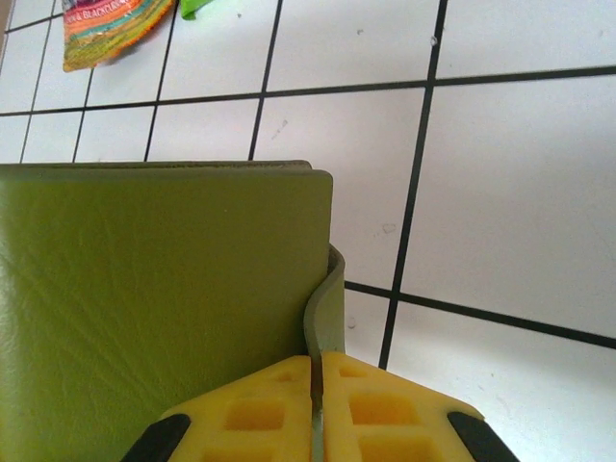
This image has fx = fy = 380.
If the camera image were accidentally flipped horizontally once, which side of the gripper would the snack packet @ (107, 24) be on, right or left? Right.
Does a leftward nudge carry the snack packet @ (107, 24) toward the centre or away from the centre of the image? Away from the centre.
